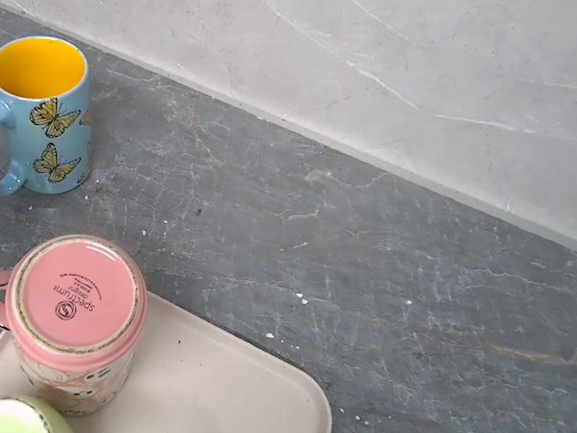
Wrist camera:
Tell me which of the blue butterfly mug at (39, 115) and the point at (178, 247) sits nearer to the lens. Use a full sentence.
Weighing the blue butterfly mug at (39, 115) against the point at (178, 247) for camera distance, the nearer is the blue butterfly mug at (39, 115).
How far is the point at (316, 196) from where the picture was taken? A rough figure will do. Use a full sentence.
The range from the camera to the point at (316, 196) is 52 cm.
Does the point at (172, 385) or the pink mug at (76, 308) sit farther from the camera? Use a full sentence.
Comparing the pink mug at (76, 308) and the point at (172, 385), the more distant object is the point at (172, 385).
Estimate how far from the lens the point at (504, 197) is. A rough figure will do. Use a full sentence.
Measured from the camera, the point at (504, 197) is 62 cm away.
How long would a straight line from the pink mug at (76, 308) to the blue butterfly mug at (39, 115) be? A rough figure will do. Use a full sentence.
From the pink mug at (76, 308) to the blue butterfly mug at (39, 115) it is 18 cm.
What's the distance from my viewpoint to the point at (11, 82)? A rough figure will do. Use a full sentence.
The camera sees the point at (11, 82) at a depth of 35 cm.
